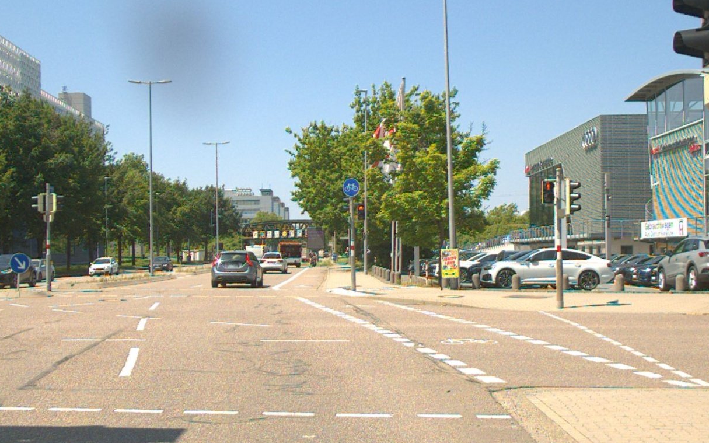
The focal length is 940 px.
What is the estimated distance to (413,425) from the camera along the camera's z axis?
796cm

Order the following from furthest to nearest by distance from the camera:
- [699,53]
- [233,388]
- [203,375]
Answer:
1. [203,375]
2. [233,388]
3. [699,53]

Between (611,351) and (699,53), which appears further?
(611,351)

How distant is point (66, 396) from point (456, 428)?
3927mm

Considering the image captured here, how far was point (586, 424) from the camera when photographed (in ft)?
26.2

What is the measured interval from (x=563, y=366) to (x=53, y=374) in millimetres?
6129

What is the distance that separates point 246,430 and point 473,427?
1896 mm

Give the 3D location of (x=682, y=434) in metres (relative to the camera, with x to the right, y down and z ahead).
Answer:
(2.60, 1.61, 7.45)

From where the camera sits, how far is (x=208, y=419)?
8.19 meters

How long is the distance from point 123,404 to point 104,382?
1.61m

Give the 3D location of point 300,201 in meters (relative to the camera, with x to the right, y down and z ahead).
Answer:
(-4.47, -1.60, 77.41)

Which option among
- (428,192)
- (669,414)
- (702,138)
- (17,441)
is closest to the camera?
(17,441)

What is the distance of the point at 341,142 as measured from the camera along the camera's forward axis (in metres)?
66.1

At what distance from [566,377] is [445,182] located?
23459mm

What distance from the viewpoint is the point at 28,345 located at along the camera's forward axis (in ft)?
45.9

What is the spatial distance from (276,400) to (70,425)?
213 centimetres

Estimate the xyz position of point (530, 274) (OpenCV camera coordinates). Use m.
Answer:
(6.08, 1.72, 32.49)

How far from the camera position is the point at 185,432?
24.6 ft

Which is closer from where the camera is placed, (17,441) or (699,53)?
(699,53)

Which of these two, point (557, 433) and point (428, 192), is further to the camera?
point (428, 192)

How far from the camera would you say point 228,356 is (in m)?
12.8

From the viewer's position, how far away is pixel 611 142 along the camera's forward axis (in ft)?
249

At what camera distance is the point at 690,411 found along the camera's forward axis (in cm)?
843
